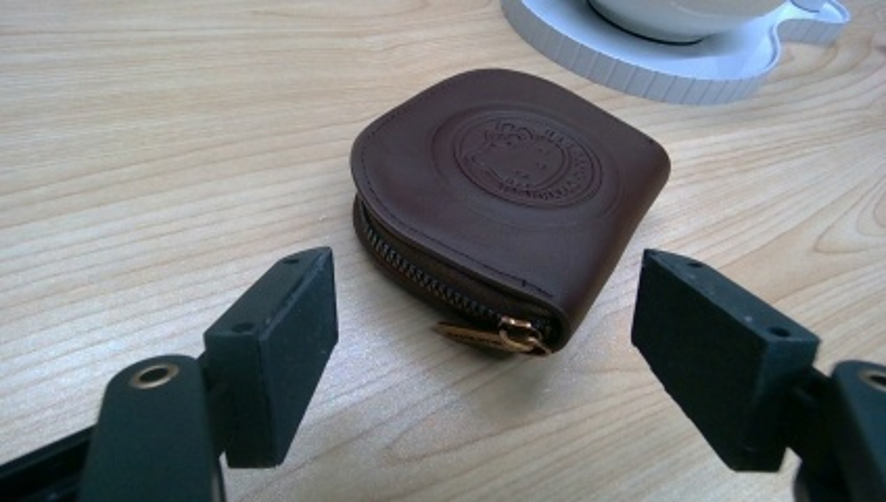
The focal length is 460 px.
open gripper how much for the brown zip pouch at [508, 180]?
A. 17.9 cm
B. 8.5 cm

B

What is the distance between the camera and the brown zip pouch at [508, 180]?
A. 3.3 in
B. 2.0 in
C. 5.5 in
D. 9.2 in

C

